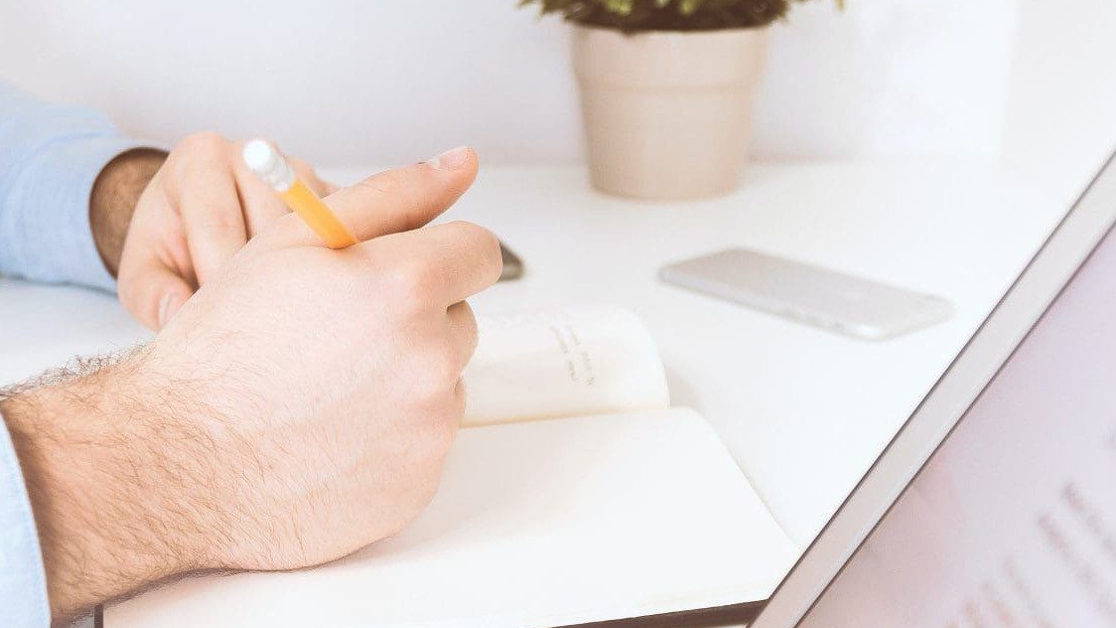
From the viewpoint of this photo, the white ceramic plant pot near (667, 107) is 33.6 inches away.
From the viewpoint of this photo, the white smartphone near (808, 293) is 28.6 inches away.
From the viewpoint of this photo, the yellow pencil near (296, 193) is 20.6 inches away.
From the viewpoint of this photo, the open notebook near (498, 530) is 21.4 inches away.
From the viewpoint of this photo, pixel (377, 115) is 39.2 inches away.
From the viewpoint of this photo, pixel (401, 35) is 38.5 inches away.
